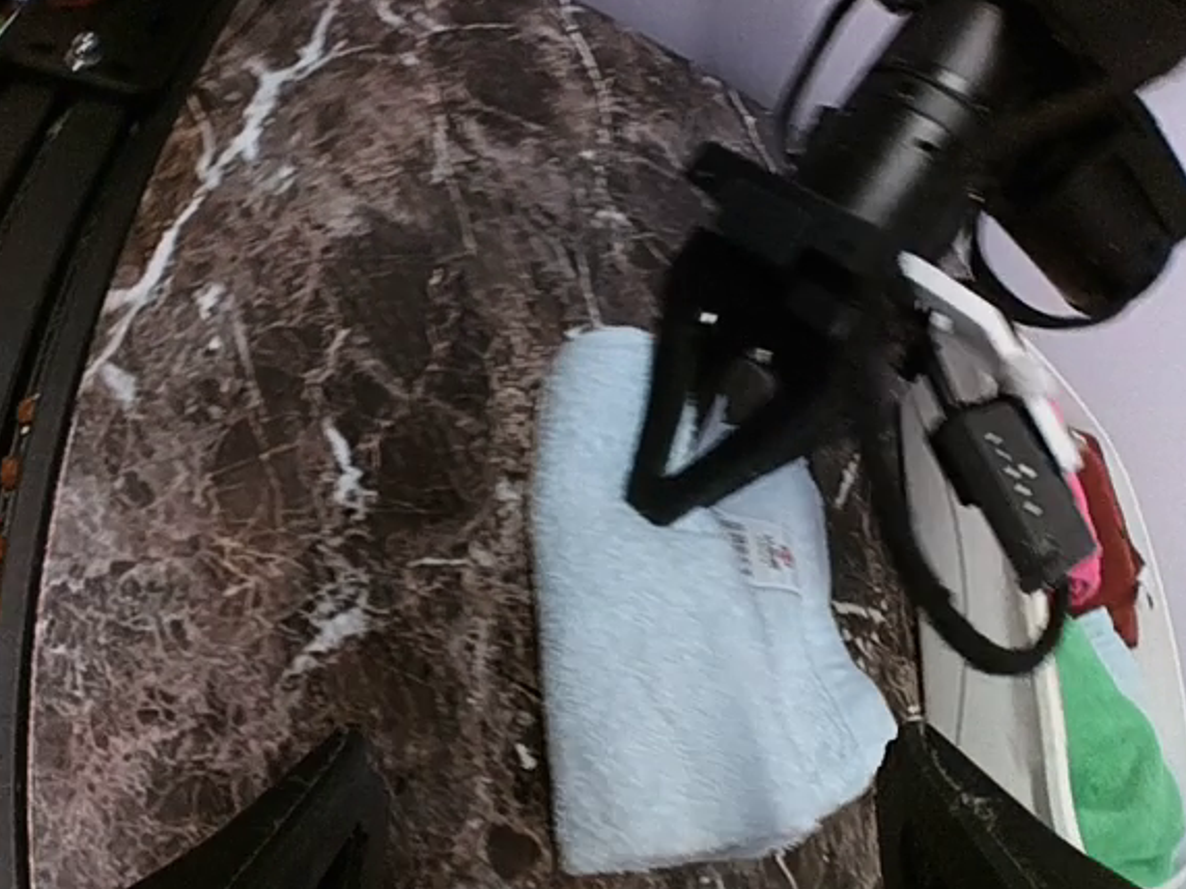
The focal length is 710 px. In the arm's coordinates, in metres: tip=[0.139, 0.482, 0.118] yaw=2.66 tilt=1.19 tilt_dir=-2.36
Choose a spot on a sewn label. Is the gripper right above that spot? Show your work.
Sewn label: at (761, 541)
Spot straight below the gripper: (396, 796)
Offset right in the picture ≈ 0.123 m
Offset up in the picture ≈ 0.105 m
Picture right, in the arm's axes = (cos(yaw), sin(yaw)) = (cos(2.66), sin(2.66)) = (-0.886, 0.463)
Picture up, in the arm's axes = (-sin(yaw), cos(yaw)) = (-0.463, -0.886)
Move = offset right × picture right + offset up × picture up = 0.123 × (-0.886, 0.463) + 0.105 × (-0.463, -0.886) = (-0.158, -0.036) m
Target = tip + move = (0.139, 0.482) + (-0.158, -0.036) = (-0.019, 0.446) m
Distance to move = √((-0.158)² + (-0.036)²) = 0.162 m
Lined up (within 0.02 m)? 0.162 ≥ 0.02, so no
